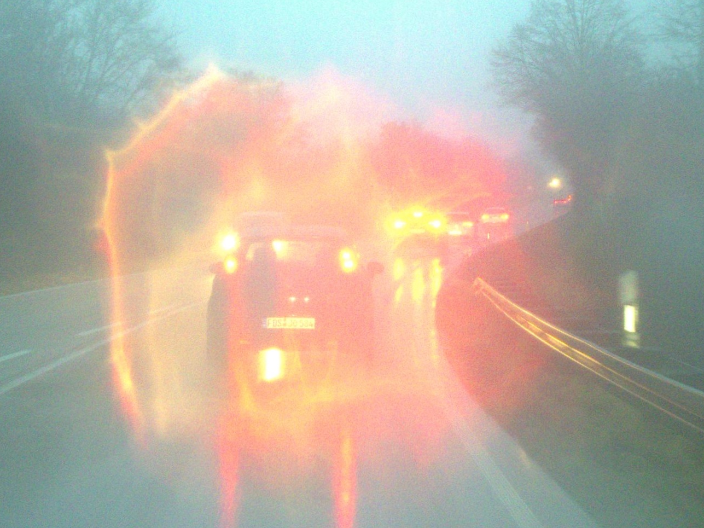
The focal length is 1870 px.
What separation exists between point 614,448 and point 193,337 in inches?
222

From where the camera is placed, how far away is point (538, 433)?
529 inches

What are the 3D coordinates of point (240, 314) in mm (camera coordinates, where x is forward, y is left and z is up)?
(17301, 1033, -467)

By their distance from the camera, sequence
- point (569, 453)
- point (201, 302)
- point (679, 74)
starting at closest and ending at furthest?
point (569, 453) < point (201, 302) < point (679, 74)

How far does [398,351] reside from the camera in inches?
681

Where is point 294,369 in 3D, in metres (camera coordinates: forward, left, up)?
(17.27, 0.53, -0.97)

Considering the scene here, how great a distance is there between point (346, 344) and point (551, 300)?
13.9ft

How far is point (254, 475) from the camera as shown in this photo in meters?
17.2

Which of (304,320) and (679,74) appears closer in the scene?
(304,320)

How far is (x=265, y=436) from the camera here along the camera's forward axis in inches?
680

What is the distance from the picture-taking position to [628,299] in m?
13.3

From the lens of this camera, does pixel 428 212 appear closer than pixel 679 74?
No

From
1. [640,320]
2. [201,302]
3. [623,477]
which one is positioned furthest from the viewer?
[201,302]

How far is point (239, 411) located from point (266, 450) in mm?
441

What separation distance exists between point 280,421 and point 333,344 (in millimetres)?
855

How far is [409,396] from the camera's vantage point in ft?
56.7

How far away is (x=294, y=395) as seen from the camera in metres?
17.3

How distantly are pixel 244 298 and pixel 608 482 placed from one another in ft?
22.8

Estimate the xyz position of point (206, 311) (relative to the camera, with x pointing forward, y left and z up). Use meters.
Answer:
(17.27, 1.34, -0.44)

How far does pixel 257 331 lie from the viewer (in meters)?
17.4

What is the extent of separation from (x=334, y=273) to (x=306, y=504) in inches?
83.8

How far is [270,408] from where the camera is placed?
17.4 m
